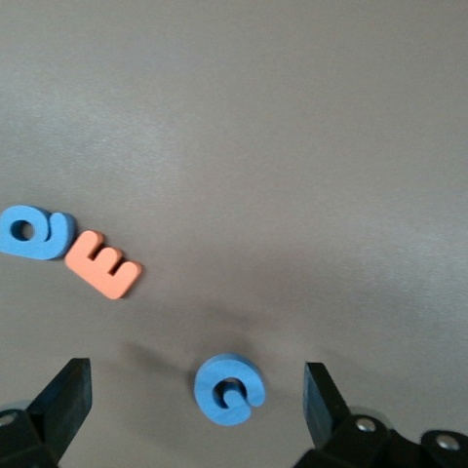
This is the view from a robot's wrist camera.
- the orange letter near [96, 267] breadth: 0.8in.
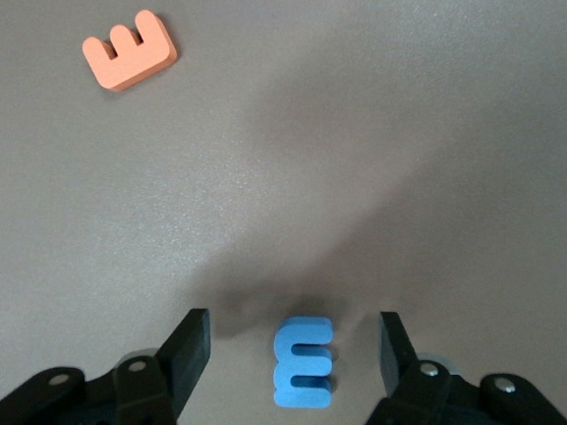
- the blue foam letter near [305, 363] breadth: 0.9in.
